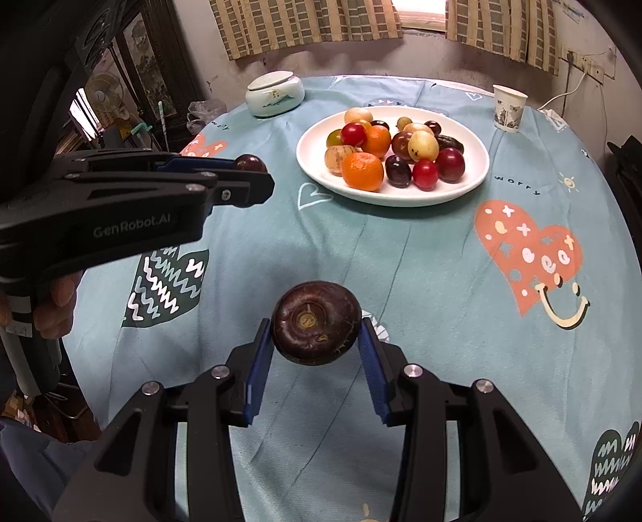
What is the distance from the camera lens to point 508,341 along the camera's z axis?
154mm

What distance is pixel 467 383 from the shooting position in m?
0.148

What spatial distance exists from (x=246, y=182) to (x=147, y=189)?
0.207 ft

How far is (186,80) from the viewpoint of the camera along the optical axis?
106.5 centimetres

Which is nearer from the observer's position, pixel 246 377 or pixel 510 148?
pixel 246 377

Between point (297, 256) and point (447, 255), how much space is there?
5.74 inches

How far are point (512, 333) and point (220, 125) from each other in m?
0.647

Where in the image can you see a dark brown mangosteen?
(316, 323)

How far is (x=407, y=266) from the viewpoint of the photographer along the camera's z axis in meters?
0.213

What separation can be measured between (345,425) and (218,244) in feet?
0.764

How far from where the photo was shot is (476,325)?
0.170 metres

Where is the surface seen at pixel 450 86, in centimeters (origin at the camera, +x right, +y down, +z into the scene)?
(32.9, -43.4, 42.8)

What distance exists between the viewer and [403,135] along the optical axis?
26.6cm

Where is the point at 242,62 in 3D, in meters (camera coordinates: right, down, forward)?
(-0.428, -1.135, 1.003)

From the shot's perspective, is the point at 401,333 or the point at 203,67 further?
the point at 203,67

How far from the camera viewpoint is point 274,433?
155mm

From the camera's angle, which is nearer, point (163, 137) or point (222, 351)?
point (222, 351)

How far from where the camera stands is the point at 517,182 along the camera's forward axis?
23.9cm
